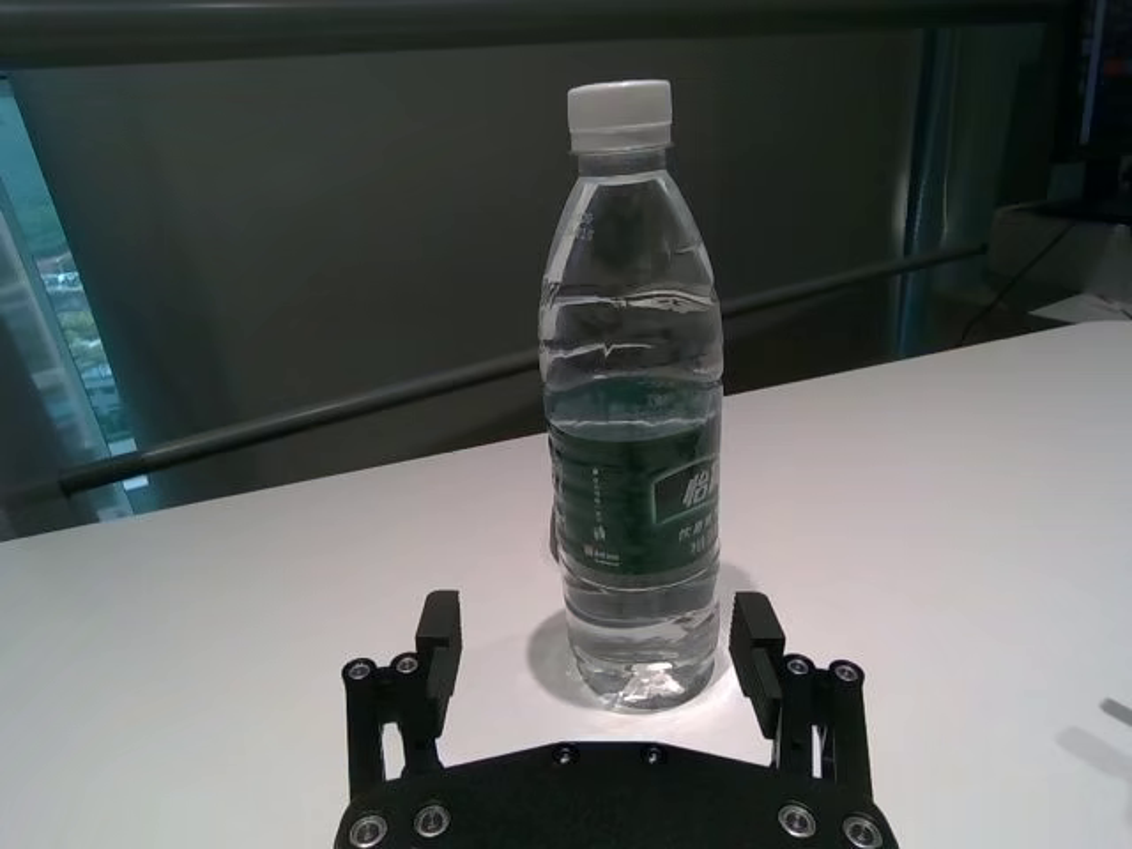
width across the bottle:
60 millimeters.
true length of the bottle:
222 millimeters.
